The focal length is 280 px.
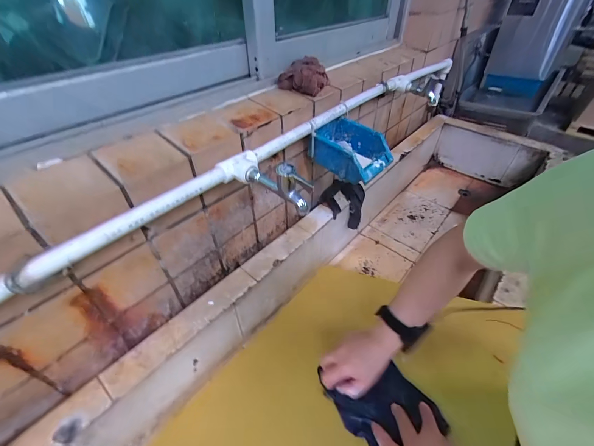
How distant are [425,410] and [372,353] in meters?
0.104

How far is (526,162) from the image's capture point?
1057 mm

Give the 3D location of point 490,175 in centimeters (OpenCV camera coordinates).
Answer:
(81.1, -20.0, 116.4)

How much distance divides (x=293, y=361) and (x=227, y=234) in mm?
304

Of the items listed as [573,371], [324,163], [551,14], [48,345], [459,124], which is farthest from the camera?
[551,14]

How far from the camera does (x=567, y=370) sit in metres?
0.188

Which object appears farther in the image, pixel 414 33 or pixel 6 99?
pixel 414 33

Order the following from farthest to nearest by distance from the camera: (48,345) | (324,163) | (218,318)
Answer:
(324,163) > (218,318) > (48,345)

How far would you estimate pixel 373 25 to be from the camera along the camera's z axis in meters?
0.838

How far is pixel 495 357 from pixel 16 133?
78.4 centimetres

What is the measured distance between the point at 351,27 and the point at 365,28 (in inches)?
2.83

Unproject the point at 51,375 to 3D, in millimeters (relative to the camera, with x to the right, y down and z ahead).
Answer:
(-368, 228, 411)

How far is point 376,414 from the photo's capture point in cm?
43.8

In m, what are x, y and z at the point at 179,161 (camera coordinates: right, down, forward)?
(-0.183, -0.096, 0.427)

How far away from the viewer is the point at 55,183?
1.168ft

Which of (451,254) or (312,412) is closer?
(451,254)

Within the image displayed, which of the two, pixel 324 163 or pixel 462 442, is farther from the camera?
pixel 324 163

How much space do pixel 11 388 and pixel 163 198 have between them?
32.3 cm

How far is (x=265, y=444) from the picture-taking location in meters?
0.509

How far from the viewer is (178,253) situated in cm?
49.2

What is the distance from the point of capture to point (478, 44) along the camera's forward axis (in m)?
1.182

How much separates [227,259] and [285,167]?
0.300 metres

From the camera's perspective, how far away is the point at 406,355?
498mm
